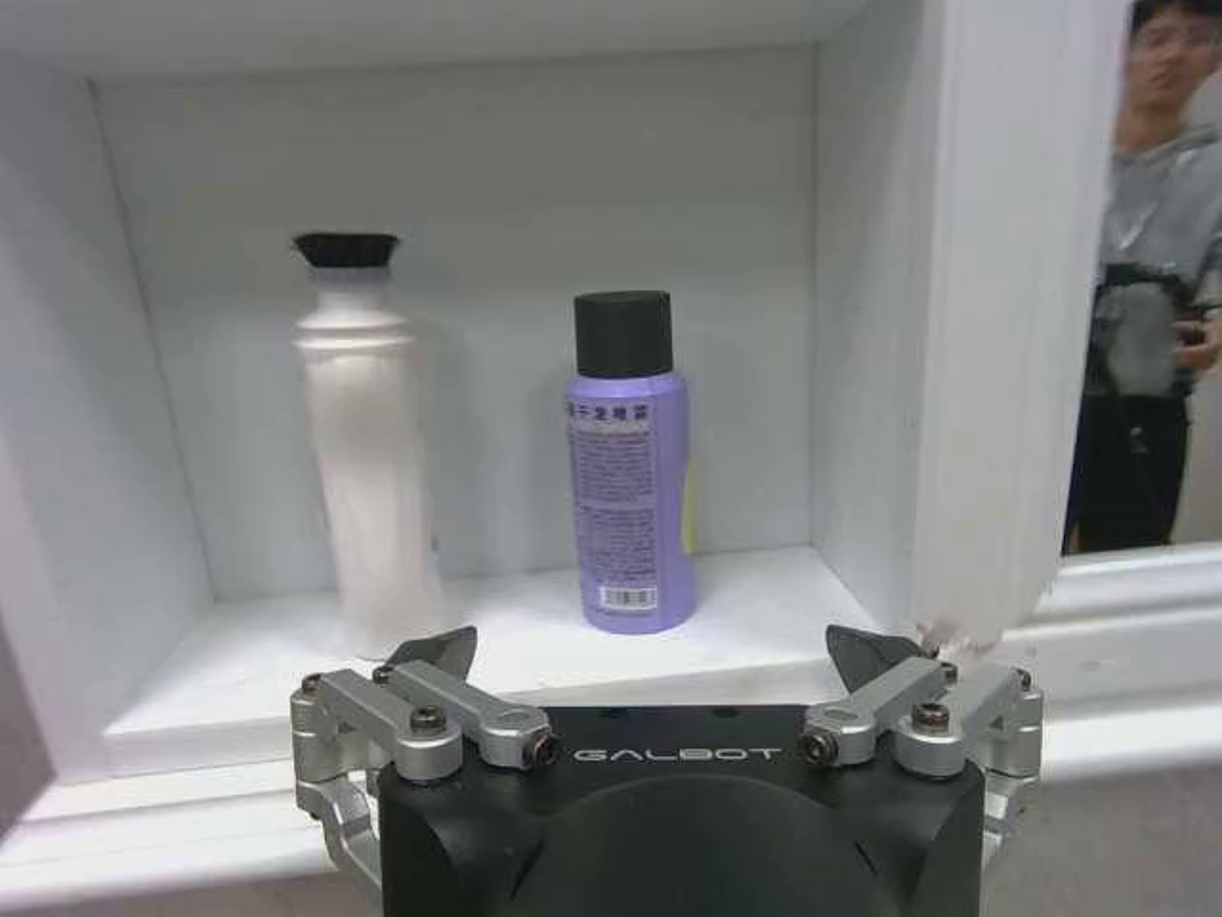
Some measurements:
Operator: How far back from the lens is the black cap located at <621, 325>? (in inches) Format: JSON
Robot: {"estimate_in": 10.1}
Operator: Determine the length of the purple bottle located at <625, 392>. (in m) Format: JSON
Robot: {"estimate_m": 0.124}
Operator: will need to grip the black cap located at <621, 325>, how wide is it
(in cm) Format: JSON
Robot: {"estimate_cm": 3.3}
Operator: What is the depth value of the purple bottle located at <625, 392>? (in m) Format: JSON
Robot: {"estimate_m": 0.257}
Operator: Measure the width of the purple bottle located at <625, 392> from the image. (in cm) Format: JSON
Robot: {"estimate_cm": 4.2}
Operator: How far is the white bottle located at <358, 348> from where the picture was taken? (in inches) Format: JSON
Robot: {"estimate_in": 9.3}
